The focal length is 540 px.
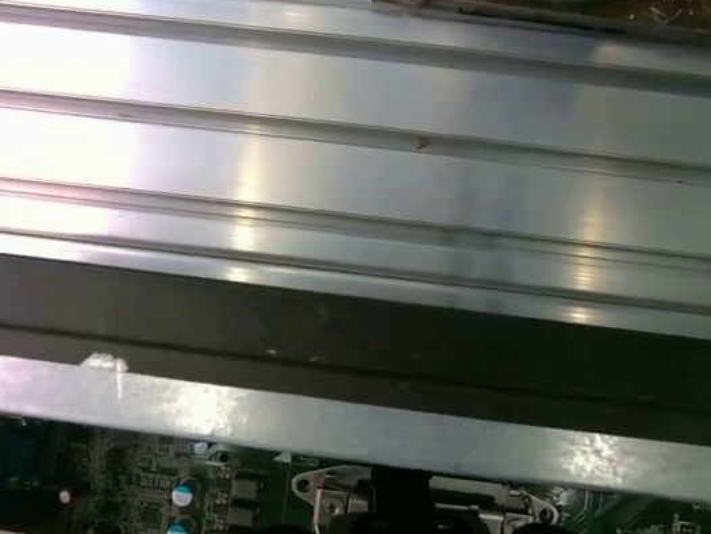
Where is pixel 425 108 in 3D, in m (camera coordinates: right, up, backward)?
(0.032, 0.071, -0.243)

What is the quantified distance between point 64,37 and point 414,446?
26.5cm

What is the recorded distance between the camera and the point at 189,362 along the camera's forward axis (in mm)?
61

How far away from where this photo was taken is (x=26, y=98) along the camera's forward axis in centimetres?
24.7

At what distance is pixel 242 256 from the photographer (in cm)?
24.1

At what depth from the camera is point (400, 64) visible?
0.802 ft

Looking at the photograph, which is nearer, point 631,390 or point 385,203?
point 631,390

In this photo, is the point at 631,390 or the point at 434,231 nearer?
the point at 631,390

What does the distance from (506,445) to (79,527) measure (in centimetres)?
21.0

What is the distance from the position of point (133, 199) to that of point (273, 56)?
3.59 inches

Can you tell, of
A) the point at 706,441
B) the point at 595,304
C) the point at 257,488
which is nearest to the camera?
the point at 706,441

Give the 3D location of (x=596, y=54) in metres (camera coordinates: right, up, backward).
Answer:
(0.109, 0.095, -0.240)

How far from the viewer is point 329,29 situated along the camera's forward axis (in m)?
0.24

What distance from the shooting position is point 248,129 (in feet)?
0.81

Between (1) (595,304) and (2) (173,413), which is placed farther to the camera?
(1) (595,304)

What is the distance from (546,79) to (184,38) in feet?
0.54

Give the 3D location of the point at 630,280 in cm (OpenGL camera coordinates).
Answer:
(12.2, -0.6, -23.5)

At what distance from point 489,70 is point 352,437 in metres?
0.22

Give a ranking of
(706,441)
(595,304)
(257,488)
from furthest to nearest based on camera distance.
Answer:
(595,304), (257,488), (706,441)

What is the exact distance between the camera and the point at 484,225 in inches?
9.45

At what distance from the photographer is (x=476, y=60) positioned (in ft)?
0.80

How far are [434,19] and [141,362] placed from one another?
228mm

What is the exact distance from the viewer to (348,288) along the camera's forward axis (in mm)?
237
